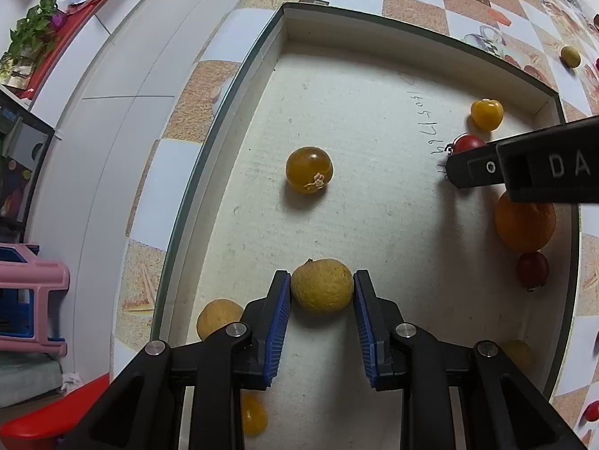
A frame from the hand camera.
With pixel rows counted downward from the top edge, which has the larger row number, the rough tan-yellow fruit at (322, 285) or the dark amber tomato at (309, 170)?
the rough tan-yellow fruit
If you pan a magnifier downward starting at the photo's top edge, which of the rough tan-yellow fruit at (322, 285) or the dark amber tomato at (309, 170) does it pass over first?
the dark amber tomato
